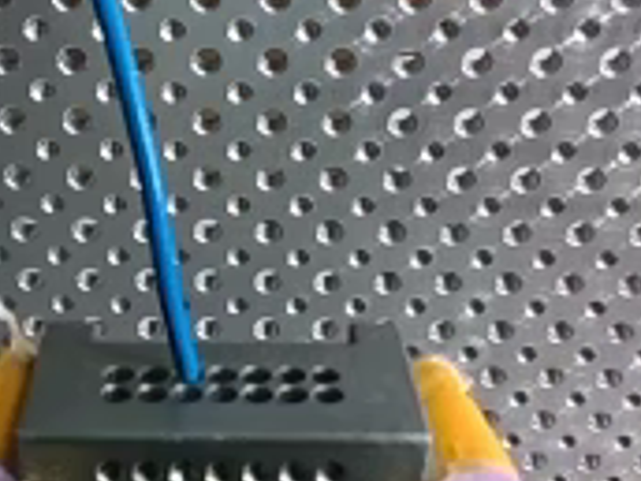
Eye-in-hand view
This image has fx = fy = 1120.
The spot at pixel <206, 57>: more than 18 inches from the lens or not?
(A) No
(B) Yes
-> (A) No
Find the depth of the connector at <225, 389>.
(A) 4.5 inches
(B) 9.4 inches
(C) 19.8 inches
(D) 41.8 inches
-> (A) 4.5 inches
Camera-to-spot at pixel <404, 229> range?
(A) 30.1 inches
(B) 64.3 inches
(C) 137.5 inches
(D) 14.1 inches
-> (D) 14.1 inches
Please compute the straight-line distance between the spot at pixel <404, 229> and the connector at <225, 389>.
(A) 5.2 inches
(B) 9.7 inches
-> (B) 9.7 inches
